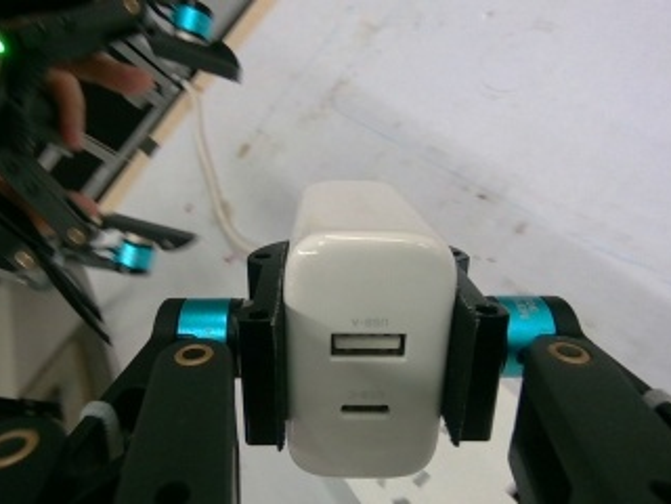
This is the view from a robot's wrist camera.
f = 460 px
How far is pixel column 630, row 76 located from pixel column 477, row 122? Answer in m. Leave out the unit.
0.082

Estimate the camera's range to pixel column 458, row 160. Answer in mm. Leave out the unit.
296

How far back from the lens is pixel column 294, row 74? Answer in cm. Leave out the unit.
43.2

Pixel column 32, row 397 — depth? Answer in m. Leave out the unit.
1.844

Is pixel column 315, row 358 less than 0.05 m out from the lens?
No.

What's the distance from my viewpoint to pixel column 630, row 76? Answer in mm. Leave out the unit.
258

